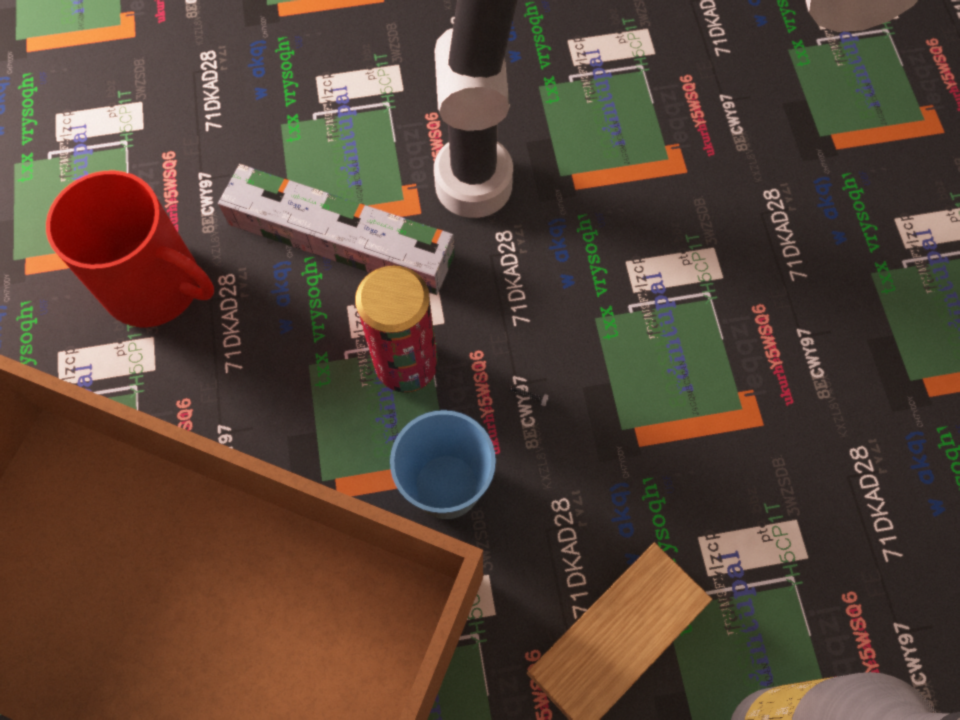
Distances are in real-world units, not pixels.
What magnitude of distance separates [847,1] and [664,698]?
0.49 m

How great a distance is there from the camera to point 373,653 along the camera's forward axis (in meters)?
0.70

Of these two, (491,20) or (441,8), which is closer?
(491,20)

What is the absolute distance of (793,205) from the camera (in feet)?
2.79

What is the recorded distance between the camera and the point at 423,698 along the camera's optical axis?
1.917 ft

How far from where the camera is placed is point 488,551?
0.74m

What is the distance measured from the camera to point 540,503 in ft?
2.46

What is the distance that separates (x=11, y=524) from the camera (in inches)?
29.25

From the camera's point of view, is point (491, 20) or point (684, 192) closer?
point (491, 20)

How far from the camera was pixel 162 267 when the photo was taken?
0.75m

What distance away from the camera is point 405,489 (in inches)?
27.22

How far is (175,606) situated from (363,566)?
0.479 ft

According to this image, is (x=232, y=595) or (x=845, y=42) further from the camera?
(x=845, y=42)

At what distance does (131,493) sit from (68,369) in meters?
0.13

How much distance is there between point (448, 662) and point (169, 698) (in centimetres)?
20.9

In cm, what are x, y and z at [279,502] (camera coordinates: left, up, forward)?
(15.5, -11.0, 72.5)

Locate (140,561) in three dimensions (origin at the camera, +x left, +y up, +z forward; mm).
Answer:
(265, -157, 732)
